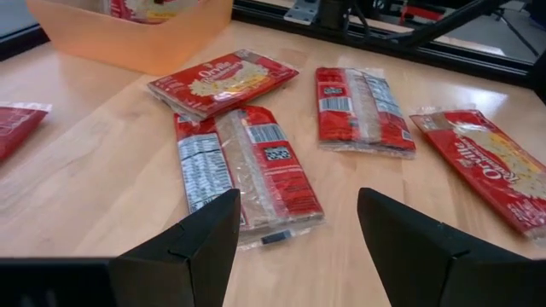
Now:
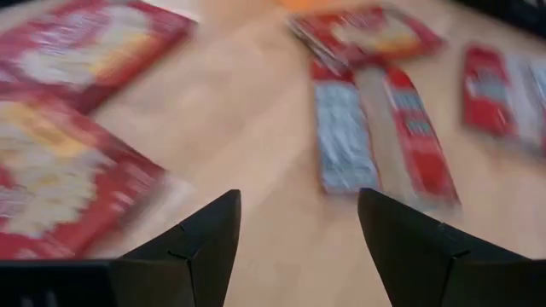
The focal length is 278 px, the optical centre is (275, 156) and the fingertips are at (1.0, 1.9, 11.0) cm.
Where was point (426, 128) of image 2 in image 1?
[286, 153]
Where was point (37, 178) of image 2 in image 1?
out of view
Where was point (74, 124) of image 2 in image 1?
out of view
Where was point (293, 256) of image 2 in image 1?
out of view
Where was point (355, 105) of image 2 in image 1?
[216, 150]
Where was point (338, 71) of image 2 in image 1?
[197, 123]
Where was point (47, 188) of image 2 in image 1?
out of view
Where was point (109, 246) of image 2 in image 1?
out of view
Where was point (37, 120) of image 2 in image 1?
out of view
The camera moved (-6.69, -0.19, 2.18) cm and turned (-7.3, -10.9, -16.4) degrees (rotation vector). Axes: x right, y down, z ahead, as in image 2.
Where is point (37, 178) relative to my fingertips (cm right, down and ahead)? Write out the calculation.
Same point in image 1: out of view, so can't triangulate
Depth ≈ 15.7 cm
Right of the camera ≈ -13.7 cm
Down from the camera ≈ 1.3 cm
Offset = (right, down, depth) − fingertips = (-13.7, 1.3, 15.7) − (1.0, 1.9, 11.0) = (-14.7, -0.6, 4.7) cm
Would the fingertips close on that exact spot? no
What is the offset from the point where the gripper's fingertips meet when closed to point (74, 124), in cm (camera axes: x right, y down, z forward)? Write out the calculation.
Same point in image 1: out of view, so can't triangulate
Depth ≈ 17.9 cm
Right of the camera ≈ -13.1 cm
Down from the camera ≈ -2.1 cm
Offset = (right, down, depth) − fingertips = (-13.1, -2.1, 17.9) − (1.0, 1.9, 11.0) = (-14.1, -4.0, 6.9) cm
Would the fingertips close on that exact spot? no
